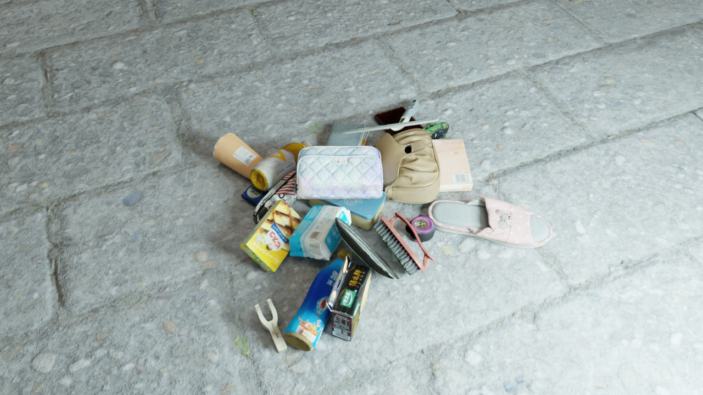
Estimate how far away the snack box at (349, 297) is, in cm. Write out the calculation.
Edge pixels: (360, 264), (334, 336)
Actual size ~ 14.4 cm
Size in pixels = sqrt((360 - 334)**2 + (336 - 264)**2) = 77 px
Focal length ~ 500 px
Distance from the camera = focal length * actual size / size in pixels = 500 * 14.4 / 77 = 93.5 cm
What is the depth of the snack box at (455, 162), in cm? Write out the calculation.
Edge pixels: (449, 139), (456, 191)
Actual size ~ 13.2 cm
Size in pixels = sqrt((456 - 449)**2 + (191 - 139)**2) = 52 px
Distance from the camera = focal length * actual size / size in pixels = 500 * 13.2 / 52 = 126.9 cm
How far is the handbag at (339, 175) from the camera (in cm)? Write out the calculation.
Edge pixels: (296, 172), (382, 172)
Actual size ~ 19.1 cm
Size in pixels = 382 - 296 = 86 px
Distance from the camera = focal length * actual size / size in pixels = 500 * 19.1 / 86 = 111.0 cm
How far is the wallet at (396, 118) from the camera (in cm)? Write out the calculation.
Edge pixels: (373, 116), (423, 127)
Actual size ~ 13.5 cm
Size in pixels = sqrt((423 - 373)**2 + (127 - 116)**2) = 51 px
Distance from the camera = focal length * actual size / size in pixels = 500 * 13.5 / 51 = 132.4 cm
